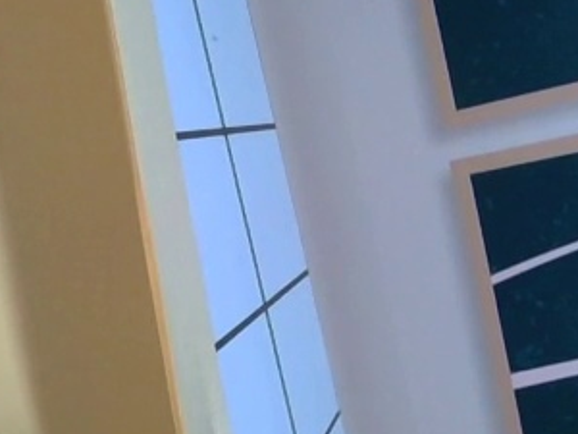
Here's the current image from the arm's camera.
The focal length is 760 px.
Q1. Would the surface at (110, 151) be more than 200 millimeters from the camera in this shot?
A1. no

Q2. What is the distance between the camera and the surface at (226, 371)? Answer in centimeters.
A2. Depth: 36.2 centimeters.

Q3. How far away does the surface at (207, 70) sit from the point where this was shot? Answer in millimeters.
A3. 412 millimeters or so.

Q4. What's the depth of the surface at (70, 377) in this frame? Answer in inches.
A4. Estimated at 4.3 inches.

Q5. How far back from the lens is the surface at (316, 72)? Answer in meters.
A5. It's 0.538 meters away.

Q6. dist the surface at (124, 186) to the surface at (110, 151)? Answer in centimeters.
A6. About 0.5 centimeters apart.

